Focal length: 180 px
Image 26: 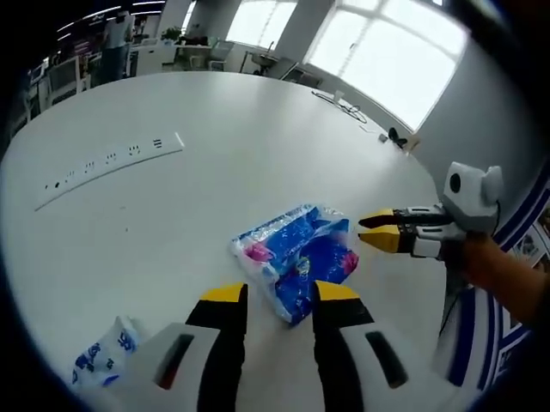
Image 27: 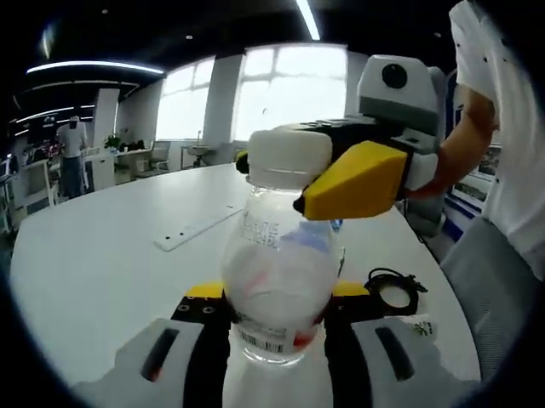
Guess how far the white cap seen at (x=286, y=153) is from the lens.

6.0 cm

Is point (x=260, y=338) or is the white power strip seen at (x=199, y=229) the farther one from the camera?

the white power strip seen at (x=199, y=229)

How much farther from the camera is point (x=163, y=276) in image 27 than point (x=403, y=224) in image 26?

3.6 cm

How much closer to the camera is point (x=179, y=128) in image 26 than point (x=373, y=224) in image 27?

23.9 cm

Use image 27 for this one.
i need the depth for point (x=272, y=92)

241.9 cm

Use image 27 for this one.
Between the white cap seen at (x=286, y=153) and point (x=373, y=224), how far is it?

54.7 cm

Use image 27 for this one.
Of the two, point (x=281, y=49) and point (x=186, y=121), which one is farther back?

point (x=186, y=121)

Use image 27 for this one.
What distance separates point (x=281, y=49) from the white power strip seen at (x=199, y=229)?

312.8 cm

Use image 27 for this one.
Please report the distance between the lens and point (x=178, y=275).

22.6 cm

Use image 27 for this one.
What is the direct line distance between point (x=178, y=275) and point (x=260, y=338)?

20.8 cm

